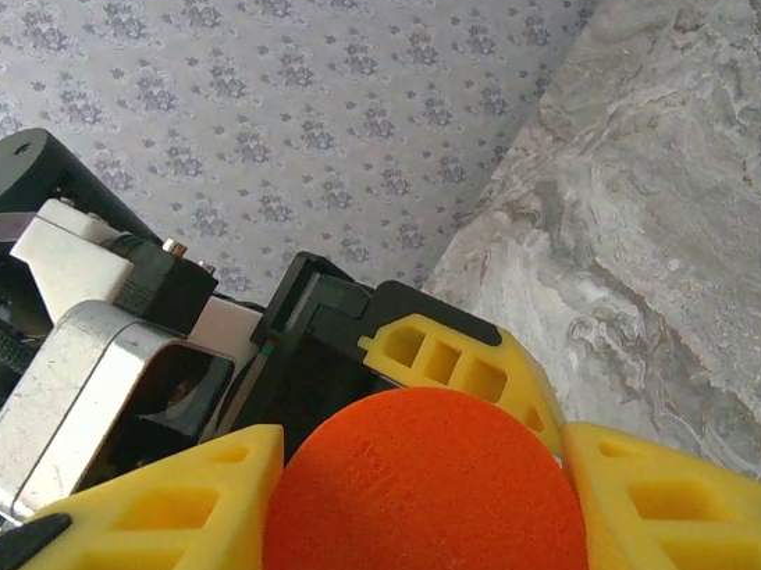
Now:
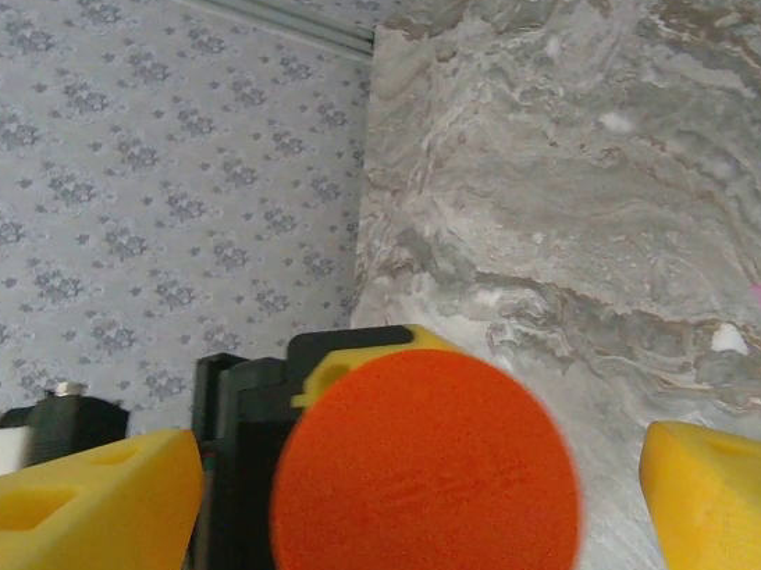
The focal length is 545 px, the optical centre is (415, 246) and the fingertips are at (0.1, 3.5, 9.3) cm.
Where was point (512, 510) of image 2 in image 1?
out of view
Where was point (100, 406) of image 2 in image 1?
[194, 271]
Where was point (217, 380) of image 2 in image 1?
[308, 279]
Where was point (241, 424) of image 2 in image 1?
[306, 334]
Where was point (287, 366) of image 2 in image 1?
[370, 305]
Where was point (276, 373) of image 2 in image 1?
[358, 306]
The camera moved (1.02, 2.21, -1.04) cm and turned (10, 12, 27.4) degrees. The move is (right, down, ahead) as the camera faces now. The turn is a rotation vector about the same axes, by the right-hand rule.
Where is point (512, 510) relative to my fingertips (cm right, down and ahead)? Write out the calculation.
In image 1: out of view, so can't triangulate
Depth by eye ≈ 8.9 cm
Right of the camera = (x - centre x) * depth / focal length = (512 - 415) * 8.9 / 545 = 1.6 cm
Down from the camera = (y - centre y) * depth / focal length = (510 - 246) * 8.9 / 545 = 4.3 cm
From the fingertips = (right, down, depth) - fingertips = (1.6, 4.3, 8.9) - (0.1, 3.5, 9.3) = (1.5, 0.8, -0.4) cm
Between the fingers? yes
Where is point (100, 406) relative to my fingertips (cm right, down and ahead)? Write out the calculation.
In image 1: (194, 271)
Lens distortion: small
Without the rotation = (194, 271) rotated by (-10, -12, -27.4) degrees = (106, 519)
Parallax in y = 519 - 406 = 113 px
Pixels from centre = 519 - 246 = 273 px
Depth = (focal length * move down - pixels from centre * move ahead) / parallax = (545 * 2.21 - 273 * (-1.04)) / 113 = (1204.45 - (-283.92)) / 113 = 1488.37 / 113 = 13.2 cm
Right of the camera = (x - centre x) * depth / focal length = (100 - 415) * 13.2 / 545 = -7.6 cm
Down from the camera = (y - centre y) * depth / focal length = (406 - 246) * 13.2 / 545 = 3.9 cm
From the fingertips = (right, down, depth) - fingertips = (-7.6, 3.9, 13.2) - (0.1, 3.5, 9.3) = (-7.7, 0.4, 3.9) cm
Between the fingers? no
